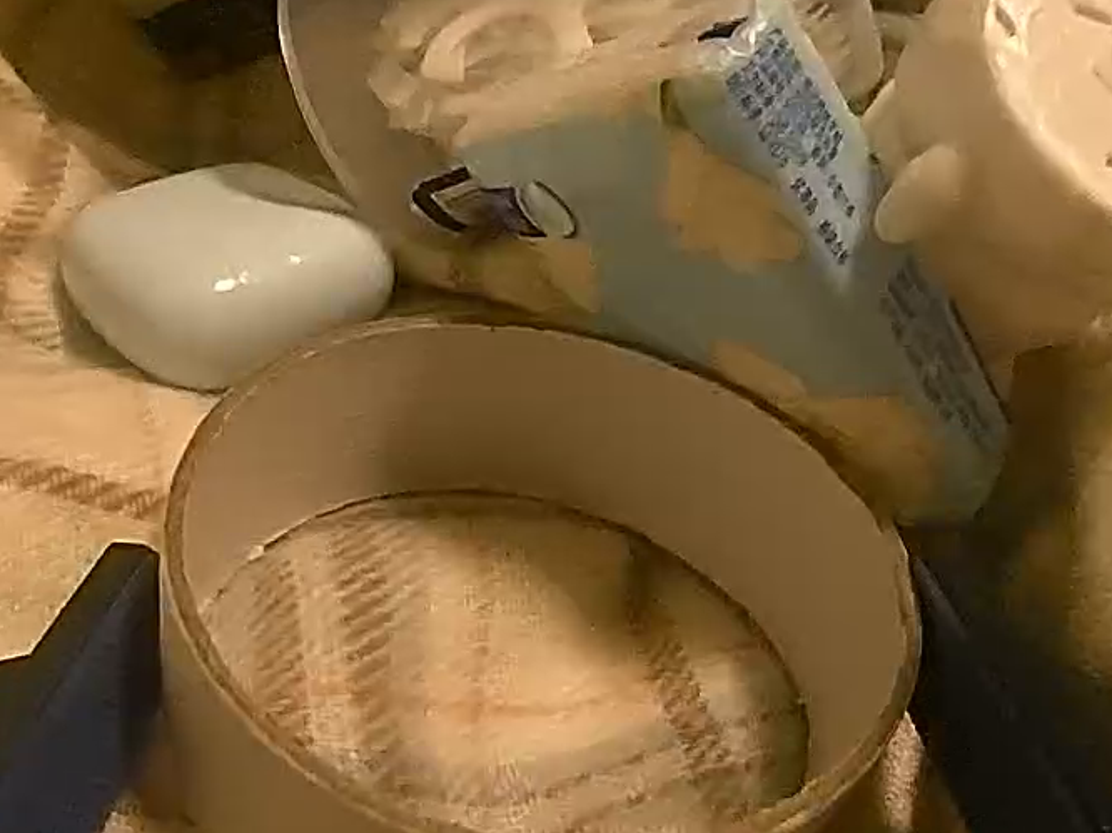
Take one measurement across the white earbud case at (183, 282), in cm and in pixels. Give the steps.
Real span ≈ 4.6 cm
Edge pixels: (89, 329), (346, 203)
Span in the image = sqrt((346 - 89)^2 + (329 - 203)^2) = 286 px
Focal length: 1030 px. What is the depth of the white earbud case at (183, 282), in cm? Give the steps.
Distance from the camera = focal length * real span / span in the image = 1030 * 4.6 / 286 = 16.6 cm
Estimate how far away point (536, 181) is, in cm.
12.7
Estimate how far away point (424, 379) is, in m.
0.13
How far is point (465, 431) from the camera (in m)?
0.14
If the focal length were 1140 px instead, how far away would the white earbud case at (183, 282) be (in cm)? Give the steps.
Distance from the camera = focal length * real span / span in the image = 1140 * 4.6 / 286 = 18.3 cm
